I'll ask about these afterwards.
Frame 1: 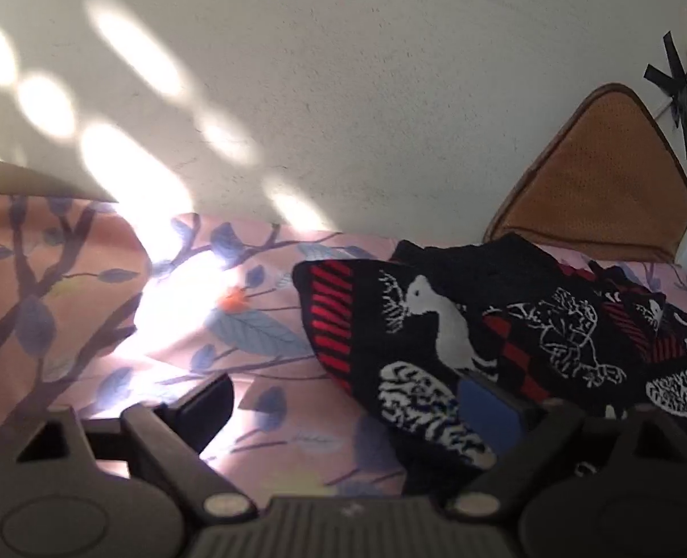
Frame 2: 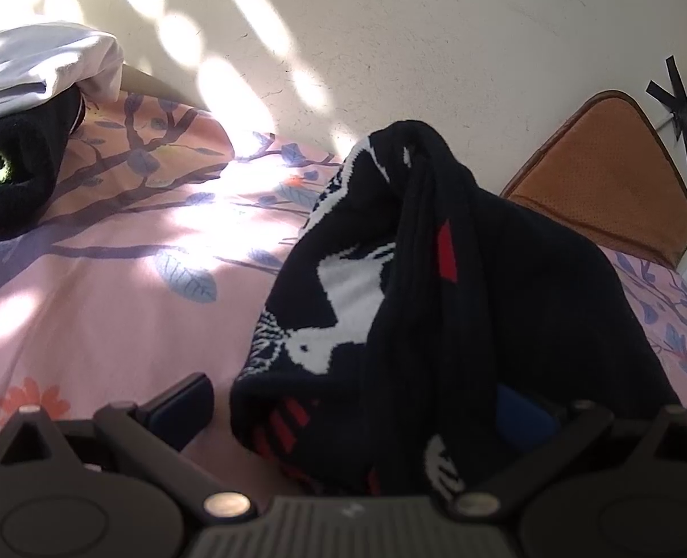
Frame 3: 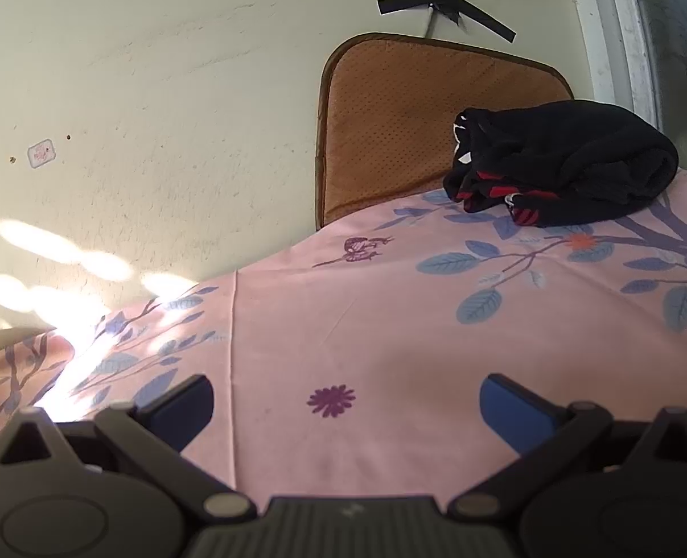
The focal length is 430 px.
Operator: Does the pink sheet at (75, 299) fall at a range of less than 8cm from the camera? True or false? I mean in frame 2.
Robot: false
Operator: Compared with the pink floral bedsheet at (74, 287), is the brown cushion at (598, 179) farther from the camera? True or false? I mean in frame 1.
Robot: true
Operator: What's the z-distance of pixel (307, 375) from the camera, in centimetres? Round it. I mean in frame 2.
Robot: 13cm
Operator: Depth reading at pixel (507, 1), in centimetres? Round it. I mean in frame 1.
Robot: 26cm
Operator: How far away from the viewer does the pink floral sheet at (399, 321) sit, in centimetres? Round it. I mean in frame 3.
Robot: 25cm
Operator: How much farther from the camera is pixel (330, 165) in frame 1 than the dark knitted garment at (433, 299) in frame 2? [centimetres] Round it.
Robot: 20cm
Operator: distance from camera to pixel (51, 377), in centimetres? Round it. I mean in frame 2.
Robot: 12cm
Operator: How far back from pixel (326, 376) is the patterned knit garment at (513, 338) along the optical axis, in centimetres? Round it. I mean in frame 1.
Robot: 4cm
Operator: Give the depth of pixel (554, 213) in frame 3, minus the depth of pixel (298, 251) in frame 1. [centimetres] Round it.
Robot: -5cm
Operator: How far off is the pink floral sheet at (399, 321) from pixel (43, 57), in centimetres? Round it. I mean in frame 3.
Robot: 44cm
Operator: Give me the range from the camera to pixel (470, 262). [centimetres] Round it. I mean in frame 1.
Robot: 33cm
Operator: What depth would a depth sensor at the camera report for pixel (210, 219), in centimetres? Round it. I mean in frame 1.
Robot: 31cm
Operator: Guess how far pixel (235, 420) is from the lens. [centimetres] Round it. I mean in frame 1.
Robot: 18cm
